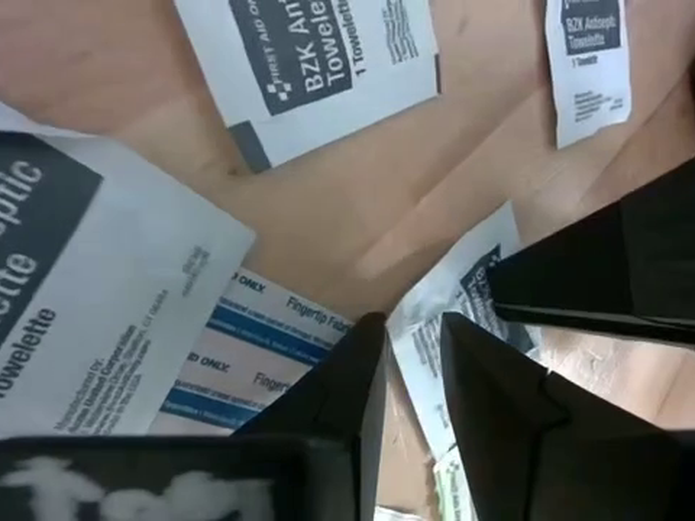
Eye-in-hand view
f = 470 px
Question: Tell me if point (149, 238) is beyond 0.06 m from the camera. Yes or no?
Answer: yes

